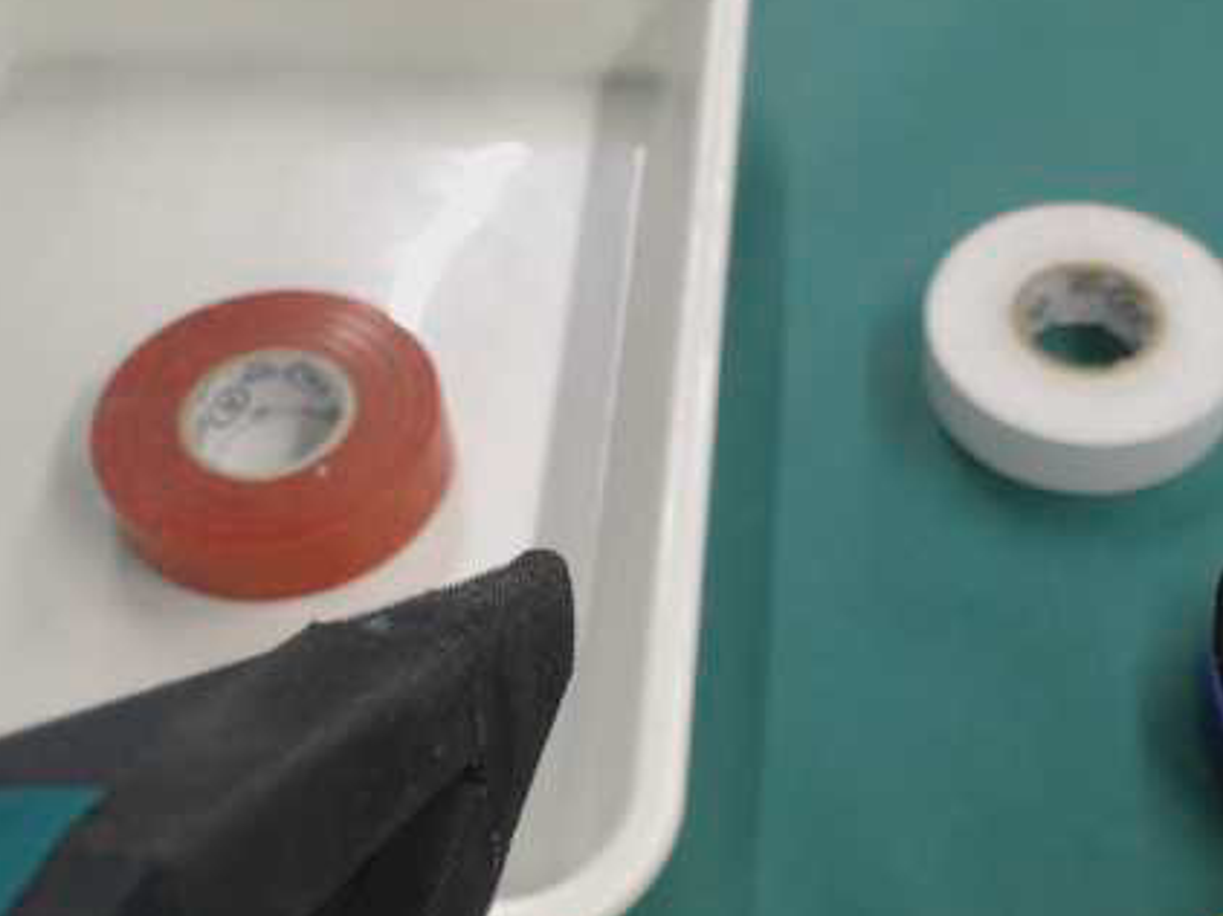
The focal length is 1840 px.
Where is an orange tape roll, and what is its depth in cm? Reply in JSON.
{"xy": [270, 433], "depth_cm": 42.0}
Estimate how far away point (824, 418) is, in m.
0.432
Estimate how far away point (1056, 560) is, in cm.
41.0
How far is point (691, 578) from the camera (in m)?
0.357
